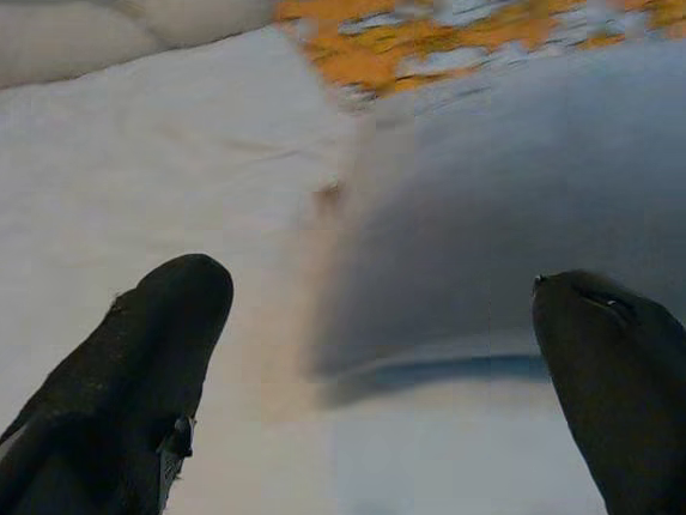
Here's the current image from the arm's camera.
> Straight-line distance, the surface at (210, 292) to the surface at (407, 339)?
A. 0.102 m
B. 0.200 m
B.
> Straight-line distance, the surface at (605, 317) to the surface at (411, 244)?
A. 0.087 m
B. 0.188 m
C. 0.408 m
B.
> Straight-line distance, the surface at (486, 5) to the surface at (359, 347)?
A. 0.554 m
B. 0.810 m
B.
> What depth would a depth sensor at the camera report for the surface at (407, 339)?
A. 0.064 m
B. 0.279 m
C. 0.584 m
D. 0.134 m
B.
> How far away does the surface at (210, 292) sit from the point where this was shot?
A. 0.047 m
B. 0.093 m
B.
